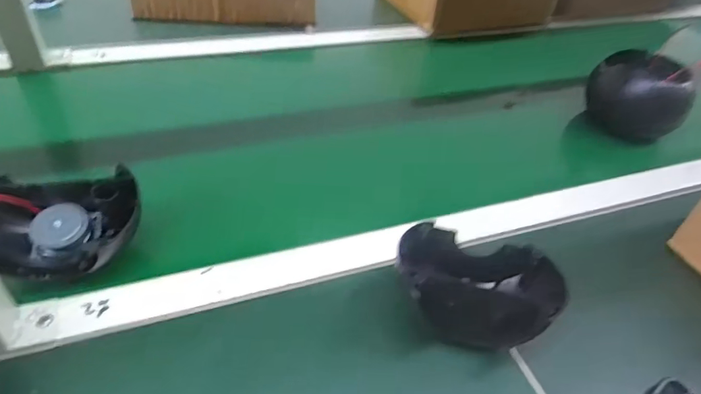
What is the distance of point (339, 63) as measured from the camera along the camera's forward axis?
875mm

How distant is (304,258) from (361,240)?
2.23 inches

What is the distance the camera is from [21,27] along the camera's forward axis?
2.054 feet

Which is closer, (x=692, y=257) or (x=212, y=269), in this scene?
(x=212, y=269)

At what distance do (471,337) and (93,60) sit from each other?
0.628 metres

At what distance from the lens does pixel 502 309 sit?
366 mm

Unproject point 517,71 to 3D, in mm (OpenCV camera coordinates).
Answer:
(270, -203, 787)

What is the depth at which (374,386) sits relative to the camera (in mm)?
400

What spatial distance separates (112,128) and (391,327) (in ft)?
1.893

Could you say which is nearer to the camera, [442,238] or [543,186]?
[442,238]

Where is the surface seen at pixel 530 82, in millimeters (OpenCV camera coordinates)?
(285, -183, 773)

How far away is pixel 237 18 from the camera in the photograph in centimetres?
81.4

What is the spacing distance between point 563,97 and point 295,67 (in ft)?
1.472

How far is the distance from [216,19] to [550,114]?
561 mm

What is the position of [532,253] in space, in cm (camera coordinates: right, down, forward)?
(15.7, 4.9, 41.9)

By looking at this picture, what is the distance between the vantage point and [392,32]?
87.3 centimetres

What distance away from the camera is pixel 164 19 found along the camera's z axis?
80.2 centimetres

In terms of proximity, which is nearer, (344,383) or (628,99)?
(344,383)

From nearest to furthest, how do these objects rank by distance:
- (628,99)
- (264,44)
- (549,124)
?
(628,99)
(549,124)
(264,44)

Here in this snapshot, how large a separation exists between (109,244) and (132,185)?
0.177 feet

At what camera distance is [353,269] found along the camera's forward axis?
0.447 meters

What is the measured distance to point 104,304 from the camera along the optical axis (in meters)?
0.409

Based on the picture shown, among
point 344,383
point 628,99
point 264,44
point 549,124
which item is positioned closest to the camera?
point 344,383
